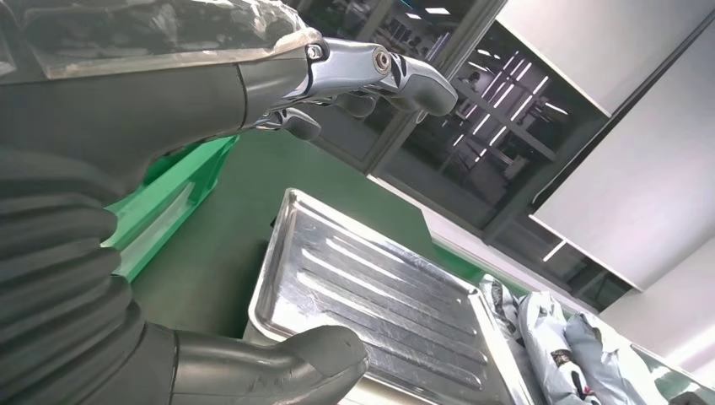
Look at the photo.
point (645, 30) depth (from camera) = 2.53 metres
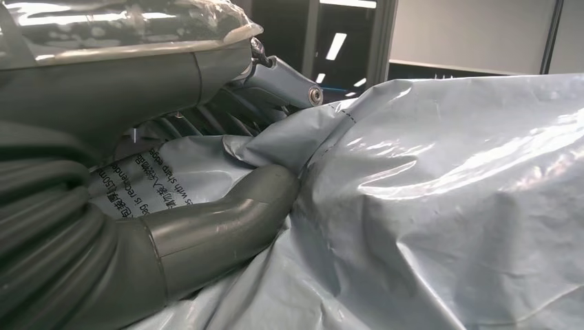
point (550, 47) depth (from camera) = 2.34 metres
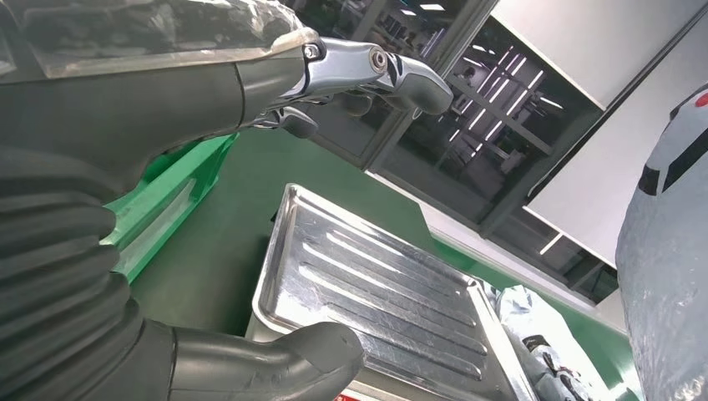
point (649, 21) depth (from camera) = 2.51 metres
